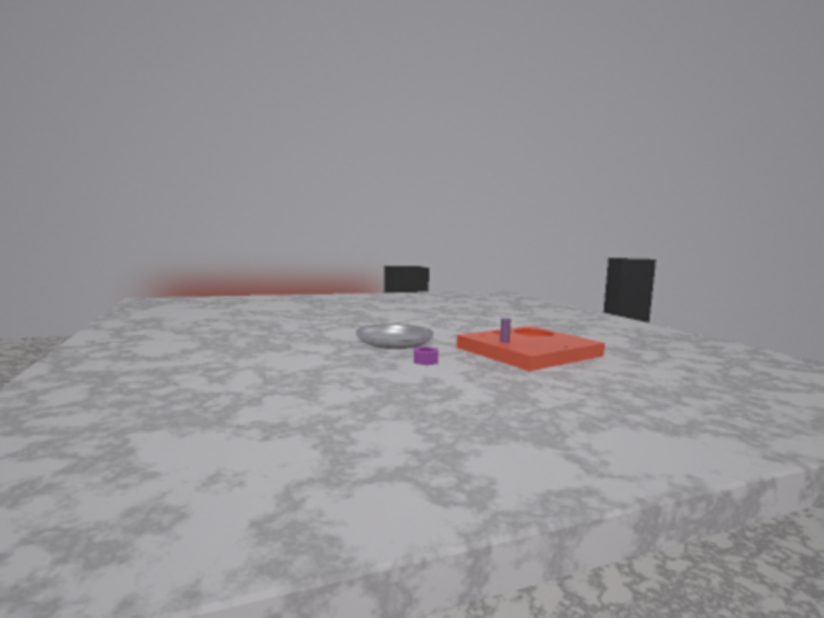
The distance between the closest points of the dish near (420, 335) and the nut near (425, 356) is 2.9 cm.
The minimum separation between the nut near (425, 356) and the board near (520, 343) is 5.5 cm.
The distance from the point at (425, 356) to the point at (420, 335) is 12.1 cm.
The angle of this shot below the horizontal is 9°.
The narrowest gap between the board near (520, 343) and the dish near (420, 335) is 2.8 cm.
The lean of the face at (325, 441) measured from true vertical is 90°.
